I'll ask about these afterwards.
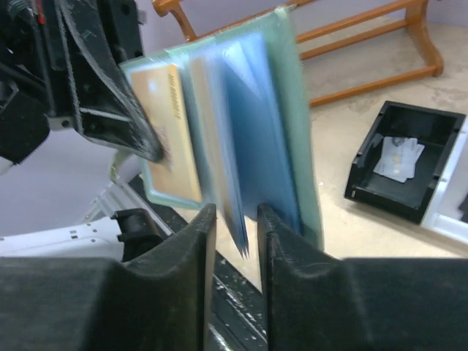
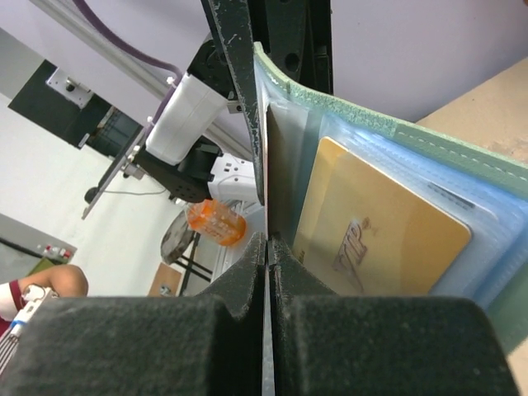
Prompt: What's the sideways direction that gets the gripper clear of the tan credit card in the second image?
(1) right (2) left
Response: 2

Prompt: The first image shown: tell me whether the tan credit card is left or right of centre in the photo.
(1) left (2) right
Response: 1

